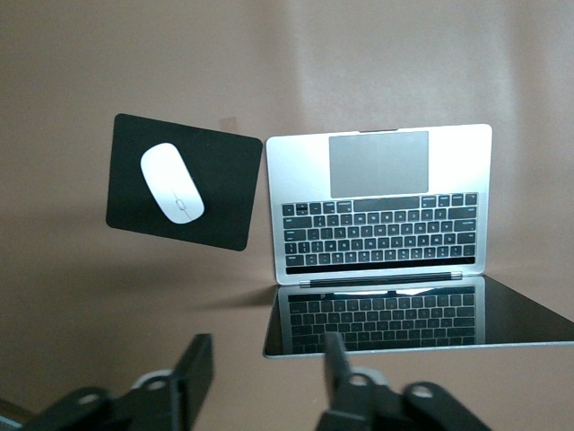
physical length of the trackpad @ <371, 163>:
13.2 cm.
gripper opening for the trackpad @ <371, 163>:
8.2 cm.
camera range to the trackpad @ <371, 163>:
47.1 cm.
